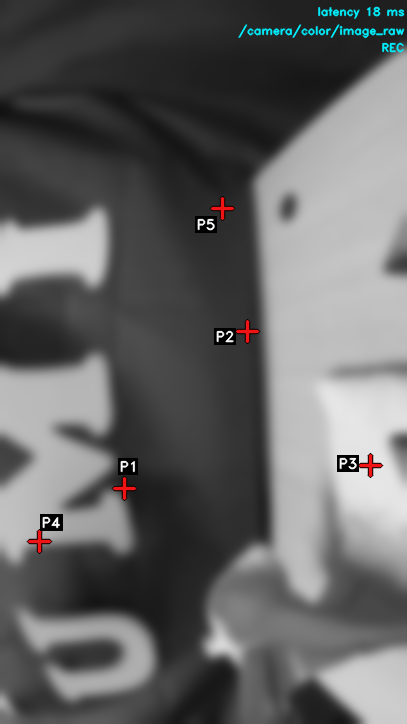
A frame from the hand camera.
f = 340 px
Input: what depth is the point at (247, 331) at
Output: 729 millimeters.
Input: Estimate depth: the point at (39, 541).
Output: 509 millimeters.
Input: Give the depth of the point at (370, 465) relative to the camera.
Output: 391 millimeters.
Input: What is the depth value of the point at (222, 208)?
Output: 748 millimeters.
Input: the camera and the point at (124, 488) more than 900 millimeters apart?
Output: No.
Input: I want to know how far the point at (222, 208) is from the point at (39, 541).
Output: 864 millimeters.
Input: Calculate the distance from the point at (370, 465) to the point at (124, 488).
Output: 492 millimeters.
